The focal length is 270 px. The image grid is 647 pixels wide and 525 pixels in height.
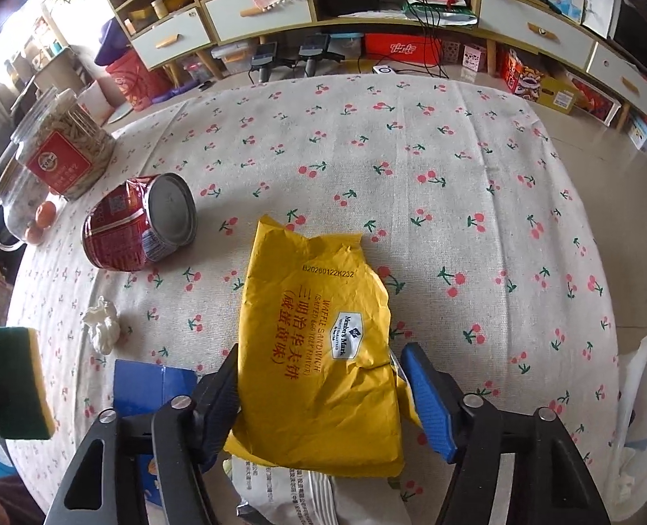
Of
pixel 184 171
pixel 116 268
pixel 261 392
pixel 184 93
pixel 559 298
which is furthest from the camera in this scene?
pixel 184 93

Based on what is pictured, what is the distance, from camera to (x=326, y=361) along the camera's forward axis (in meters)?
0.10

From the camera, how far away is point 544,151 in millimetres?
167

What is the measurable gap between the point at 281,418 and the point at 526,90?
112.5 centimetres

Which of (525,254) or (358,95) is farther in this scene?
(358,95)

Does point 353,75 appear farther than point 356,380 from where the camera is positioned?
Yes

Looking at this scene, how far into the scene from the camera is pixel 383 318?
11.4cm

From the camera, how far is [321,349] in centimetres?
10.6

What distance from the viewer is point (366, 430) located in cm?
8.8

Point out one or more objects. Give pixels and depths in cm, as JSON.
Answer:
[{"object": "yellow waffle-sandwich wrapper", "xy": [321, 343], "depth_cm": 10.7}]

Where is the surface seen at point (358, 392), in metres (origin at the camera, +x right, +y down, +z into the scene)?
(0.014, 0.050, 0.097)

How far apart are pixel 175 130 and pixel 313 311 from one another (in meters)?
0.26

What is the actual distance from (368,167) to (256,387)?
14.8 centimetres

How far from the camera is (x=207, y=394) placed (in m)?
0.07

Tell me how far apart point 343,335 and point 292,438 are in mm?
47

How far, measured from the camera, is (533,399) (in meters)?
0.10

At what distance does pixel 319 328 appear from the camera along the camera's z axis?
0.11m

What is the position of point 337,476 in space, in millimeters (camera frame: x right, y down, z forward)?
(5, 85, 84)
